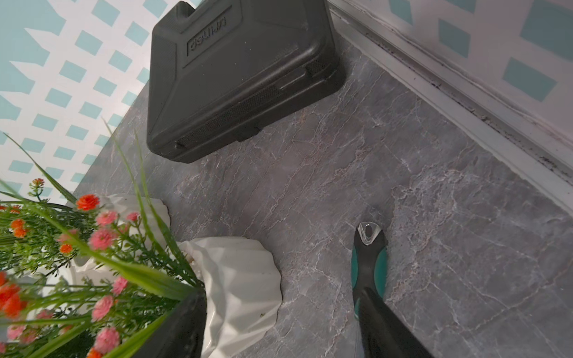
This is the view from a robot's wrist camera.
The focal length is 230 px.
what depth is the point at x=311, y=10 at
0.18 m
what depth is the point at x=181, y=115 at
0.24 m
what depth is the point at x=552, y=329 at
0.13 m
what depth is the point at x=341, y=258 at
0.19 m
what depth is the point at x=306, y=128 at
0.23 m
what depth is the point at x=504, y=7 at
0.14 m
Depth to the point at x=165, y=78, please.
0.27 m
